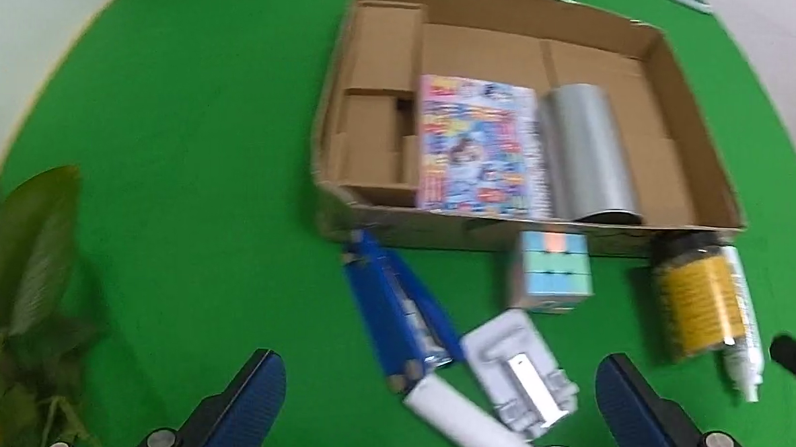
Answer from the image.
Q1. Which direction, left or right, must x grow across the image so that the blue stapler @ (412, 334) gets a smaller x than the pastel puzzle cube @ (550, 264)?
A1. right

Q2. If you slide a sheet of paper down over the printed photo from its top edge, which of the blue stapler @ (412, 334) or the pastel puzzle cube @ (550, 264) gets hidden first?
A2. the pastel puzzle cube

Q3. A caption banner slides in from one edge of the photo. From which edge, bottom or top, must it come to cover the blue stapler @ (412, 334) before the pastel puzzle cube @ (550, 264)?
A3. bottom

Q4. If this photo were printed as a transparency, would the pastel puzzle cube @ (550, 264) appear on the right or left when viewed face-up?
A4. right

